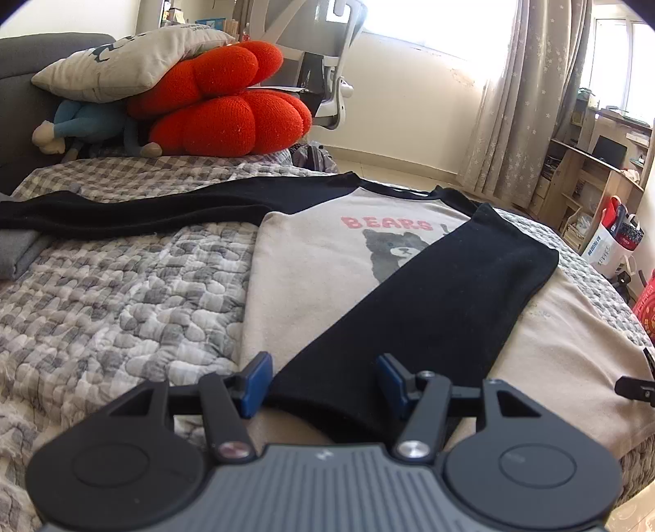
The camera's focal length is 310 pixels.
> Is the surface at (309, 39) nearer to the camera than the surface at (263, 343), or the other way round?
The surface at (263, 343).
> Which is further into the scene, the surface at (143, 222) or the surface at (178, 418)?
The surface at (143, 222).
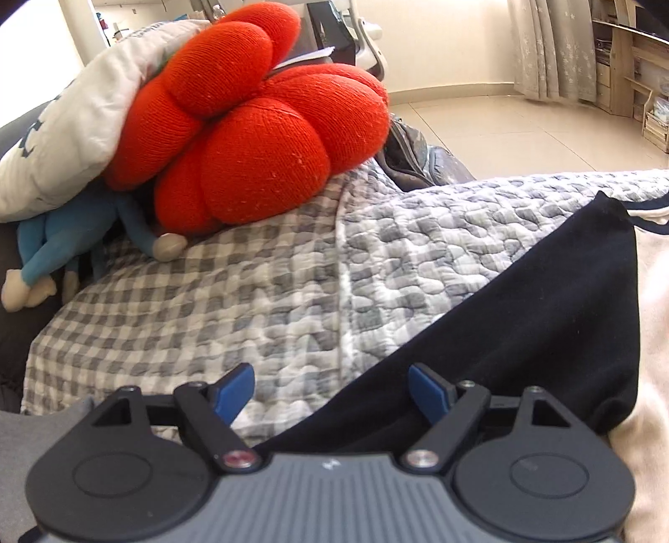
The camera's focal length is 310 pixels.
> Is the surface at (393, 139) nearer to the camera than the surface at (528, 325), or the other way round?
The surface at (528, 325).
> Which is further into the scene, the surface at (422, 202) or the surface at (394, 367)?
The surface at (422, 202).
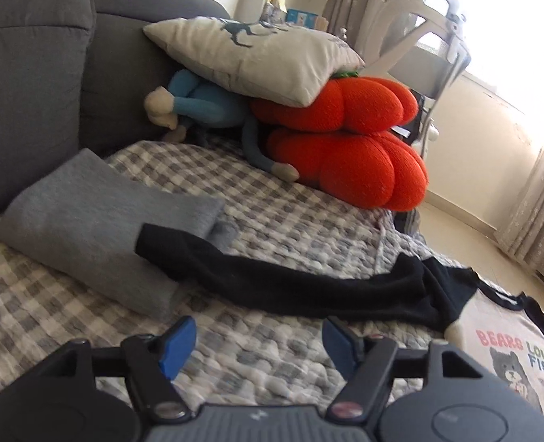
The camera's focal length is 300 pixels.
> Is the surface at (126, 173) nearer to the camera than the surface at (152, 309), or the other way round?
The surface at (152, 309).
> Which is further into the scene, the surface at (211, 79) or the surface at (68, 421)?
The surface at (211, 79).
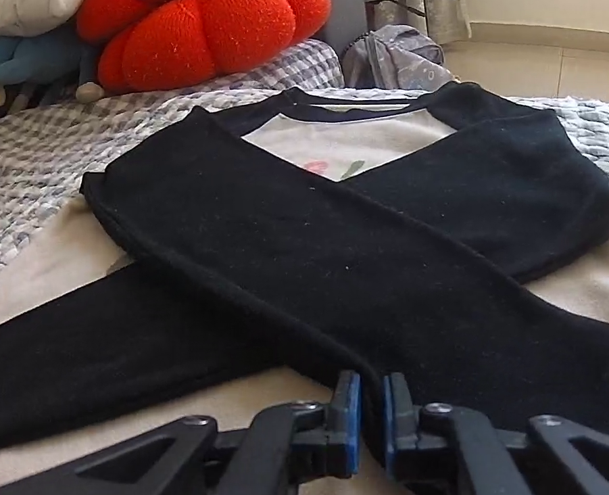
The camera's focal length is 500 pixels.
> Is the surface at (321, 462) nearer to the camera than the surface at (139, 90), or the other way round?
The surface at (321, 462).
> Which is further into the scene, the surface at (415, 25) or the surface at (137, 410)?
The surface at (415, 25).
